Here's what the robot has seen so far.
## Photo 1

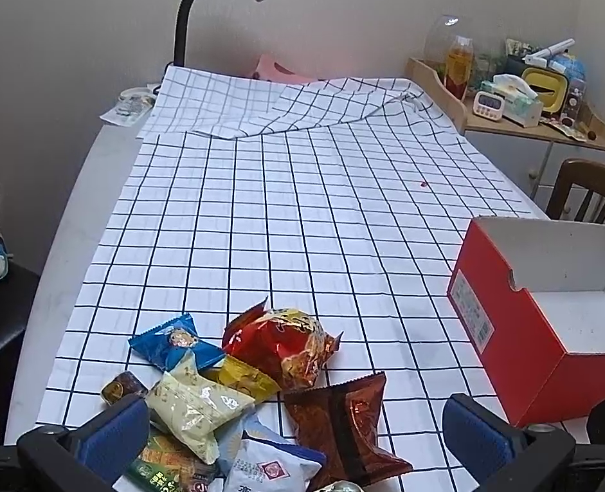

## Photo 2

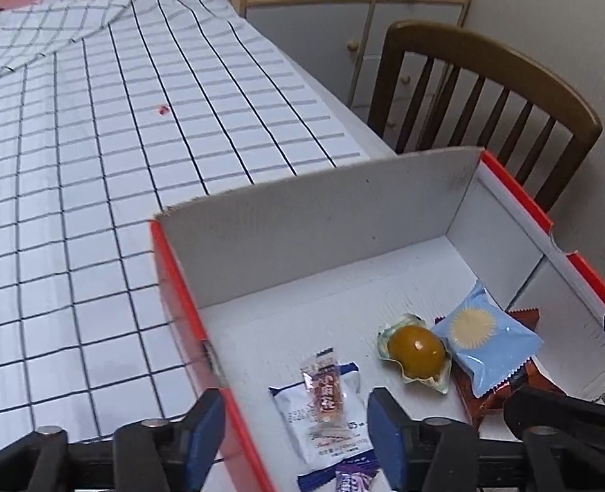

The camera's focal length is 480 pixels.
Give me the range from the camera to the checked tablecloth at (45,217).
roughly 0.415 meters
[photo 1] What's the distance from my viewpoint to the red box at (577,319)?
roughly 0.557 meters
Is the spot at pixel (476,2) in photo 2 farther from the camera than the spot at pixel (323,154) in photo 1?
yes
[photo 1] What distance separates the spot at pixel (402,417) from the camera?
roughly 0.415 meters
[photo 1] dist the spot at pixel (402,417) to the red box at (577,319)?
roughly 0.314 meters
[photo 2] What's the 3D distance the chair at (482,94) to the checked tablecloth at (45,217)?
roughly 0.860 meters
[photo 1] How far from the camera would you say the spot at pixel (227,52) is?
roughly 1.195 meters
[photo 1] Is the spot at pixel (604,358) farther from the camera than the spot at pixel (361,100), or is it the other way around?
the spot at pixel (361,100)
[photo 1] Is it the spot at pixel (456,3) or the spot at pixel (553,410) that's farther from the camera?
the spot at pixel (456,3)
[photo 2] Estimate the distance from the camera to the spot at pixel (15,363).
roughly 0.313 meters
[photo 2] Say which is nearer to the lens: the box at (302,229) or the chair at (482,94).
the box
